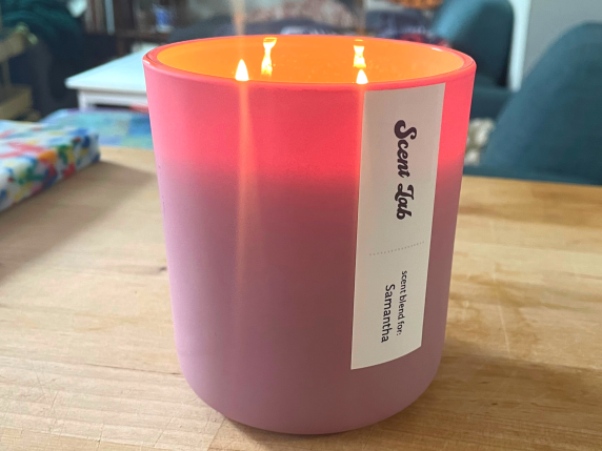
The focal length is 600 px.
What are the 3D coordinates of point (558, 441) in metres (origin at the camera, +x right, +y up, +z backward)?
(0.12, -0.10, -0.27)

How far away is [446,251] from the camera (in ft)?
0.87

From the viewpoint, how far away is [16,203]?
1.76 feet

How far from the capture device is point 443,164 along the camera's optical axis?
240 millimetres

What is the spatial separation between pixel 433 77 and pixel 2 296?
0.32 meters

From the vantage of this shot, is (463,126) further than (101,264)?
No

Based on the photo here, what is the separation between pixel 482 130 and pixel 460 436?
56.4 inches

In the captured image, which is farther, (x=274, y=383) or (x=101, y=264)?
(x=101, y=264)

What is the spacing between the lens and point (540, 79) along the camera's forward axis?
1.24 m

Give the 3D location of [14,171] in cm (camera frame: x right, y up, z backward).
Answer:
(-25, 5, -52)

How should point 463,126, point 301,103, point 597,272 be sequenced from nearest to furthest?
1. point 301,103
2. point 463,126
3. point 597,272

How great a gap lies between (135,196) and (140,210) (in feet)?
0.12

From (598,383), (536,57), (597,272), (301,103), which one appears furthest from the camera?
(536,57)

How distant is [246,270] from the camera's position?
0.78ft

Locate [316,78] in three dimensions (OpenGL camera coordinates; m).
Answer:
(0.01, 0.08, -0.33)

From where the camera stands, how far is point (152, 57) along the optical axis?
0.25 meters

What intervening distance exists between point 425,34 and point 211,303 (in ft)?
6.71

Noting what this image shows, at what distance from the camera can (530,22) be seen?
172 centimetres

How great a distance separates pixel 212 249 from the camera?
242 millimetres

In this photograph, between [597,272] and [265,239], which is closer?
[265,239]

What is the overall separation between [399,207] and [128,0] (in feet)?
7.43

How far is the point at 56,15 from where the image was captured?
7.14 feet

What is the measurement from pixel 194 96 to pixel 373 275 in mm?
96
